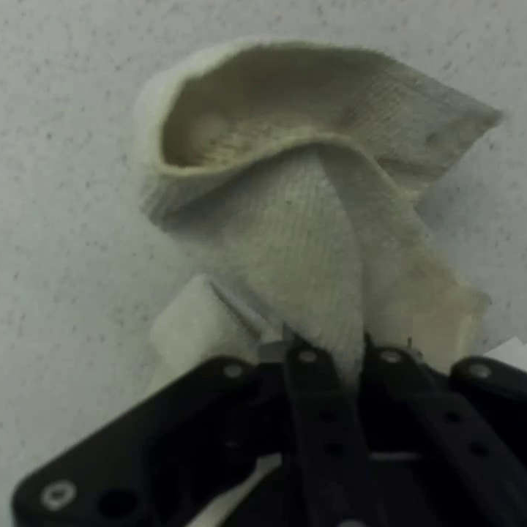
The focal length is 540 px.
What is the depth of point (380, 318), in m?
0.17
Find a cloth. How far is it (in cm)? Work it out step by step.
Position in the image: (306, 184)
Edges: (313, 43), (323, 347)
Apparent size = √((323 - 313)² + (347 - 43)²) = 304 px
Actual size ≈ 8.0 cm
Distance from the camera = focal length × actual size / apparent size = 540 × 8.0 / 304 = 14.2 cm
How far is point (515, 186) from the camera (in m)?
0.21
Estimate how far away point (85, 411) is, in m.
0.28
